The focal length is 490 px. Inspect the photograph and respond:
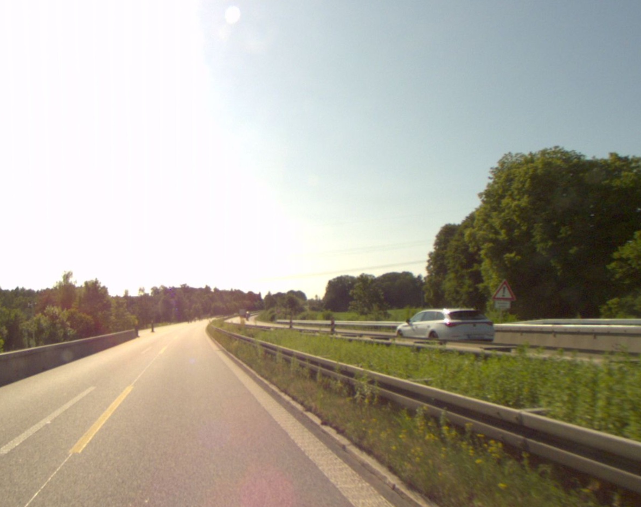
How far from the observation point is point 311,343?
42.3 ft

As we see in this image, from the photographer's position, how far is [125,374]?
1391 cm

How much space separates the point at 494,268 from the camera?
217ft

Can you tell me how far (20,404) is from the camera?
858cm

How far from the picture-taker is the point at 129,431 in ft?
21.9

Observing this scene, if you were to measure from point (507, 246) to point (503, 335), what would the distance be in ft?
170

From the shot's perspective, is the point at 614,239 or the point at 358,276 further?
the point at 358,276

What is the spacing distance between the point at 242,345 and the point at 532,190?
49297mm

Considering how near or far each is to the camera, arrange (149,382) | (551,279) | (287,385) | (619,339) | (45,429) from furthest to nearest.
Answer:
(551,279)
(619,339)
(149,382)
(287,385)
(45,429)

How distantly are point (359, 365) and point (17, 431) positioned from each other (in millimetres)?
5333

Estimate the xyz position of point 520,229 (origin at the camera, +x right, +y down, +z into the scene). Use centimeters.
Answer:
(1998, -193, 6266)

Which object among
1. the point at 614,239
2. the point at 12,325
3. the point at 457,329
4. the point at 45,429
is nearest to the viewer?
the point at 45,429

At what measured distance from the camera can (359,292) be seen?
63.6m

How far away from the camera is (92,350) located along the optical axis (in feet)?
71.0

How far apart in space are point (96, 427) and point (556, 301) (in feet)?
201

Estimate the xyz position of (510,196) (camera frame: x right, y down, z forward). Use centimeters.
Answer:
(1978, -575, 6578)

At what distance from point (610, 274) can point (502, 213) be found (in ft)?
43.9

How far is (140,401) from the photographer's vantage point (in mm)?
9191

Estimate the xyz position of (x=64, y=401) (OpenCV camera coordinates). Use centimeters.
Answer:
(-525, 300, 892)

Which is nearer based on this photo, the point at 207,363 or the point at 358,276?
the point at 207,363

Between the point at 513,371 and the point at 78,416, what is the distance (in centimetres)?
661

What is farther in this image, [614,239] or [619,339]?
[614,239]

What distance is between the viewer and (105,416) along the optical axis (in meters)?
7.63
